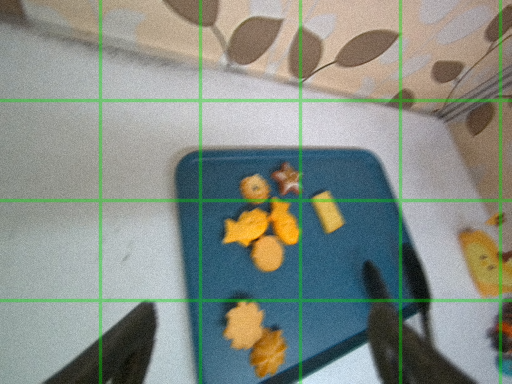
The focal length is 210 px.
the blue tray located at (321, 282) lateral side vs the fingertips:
Right
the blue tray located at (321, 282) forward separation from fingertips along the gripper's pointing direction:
6 in
